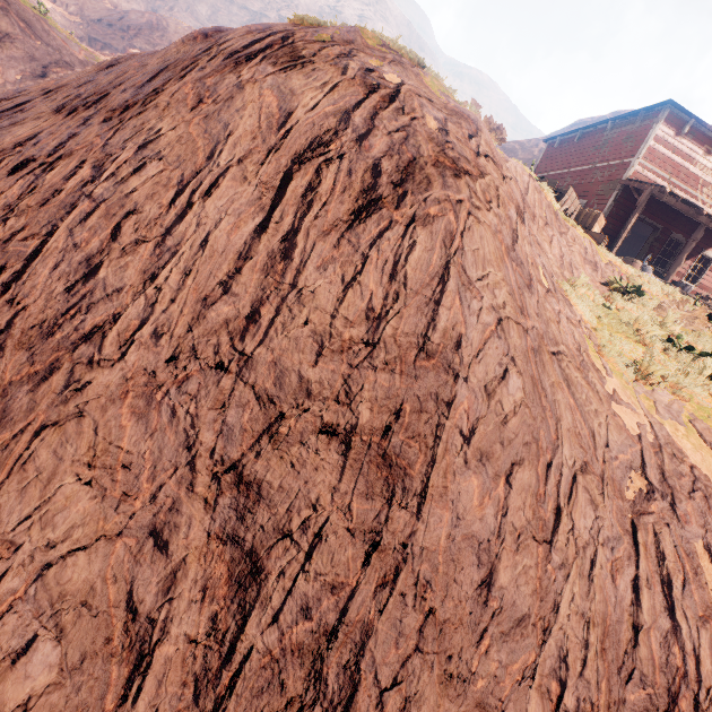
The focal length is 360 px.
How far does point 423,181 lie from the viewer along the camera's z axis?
3.49 meters

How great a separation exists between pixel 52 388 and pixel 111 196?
209 centimetres

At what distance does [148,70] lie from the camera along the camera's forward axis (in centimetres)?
570

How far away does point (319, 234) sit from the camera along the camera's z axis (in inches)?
128

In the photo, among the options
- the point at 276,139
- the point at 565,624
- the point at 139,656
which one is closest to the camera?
the point at 139,656

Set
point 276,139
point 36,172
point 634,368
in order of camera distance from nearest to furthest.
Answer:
point 276,139 < point 36,172 < point 634,368

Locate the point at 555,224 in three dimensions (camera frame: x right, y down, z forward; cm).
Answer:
(493, -326, 896)

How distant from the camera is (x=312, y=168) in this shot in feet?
11.5

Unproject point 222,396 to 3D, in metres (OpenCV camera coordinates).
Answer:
(-1.09, 0.33, 2.93)

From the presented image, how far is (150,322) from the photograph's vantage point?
10.3ft

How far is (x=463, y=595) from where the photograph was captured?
8.81 feet

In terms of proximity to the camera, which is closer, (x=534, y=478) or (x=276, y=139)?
(x=534, y=478)

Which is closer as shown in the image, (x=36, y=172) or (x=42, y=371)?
(x=42, y=371)

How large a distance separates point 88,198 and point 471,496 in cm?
474

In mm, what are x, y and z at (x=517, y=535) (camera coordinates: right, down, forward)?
(1273, 1417, 2866)

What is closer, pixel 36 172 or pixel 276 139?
pixel 276 139

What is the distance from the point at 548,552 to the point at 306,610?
6.40 ft

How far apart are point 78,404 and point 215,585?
179 cm

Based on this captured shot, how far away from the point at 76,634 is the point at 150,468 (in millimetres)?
1144

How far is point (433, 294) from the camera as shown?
10.2ft

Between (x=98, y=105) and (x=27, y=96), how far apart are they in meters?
3.13

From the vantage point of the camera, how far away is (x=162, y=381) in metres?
2.96

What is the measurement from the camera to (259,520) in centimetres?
275
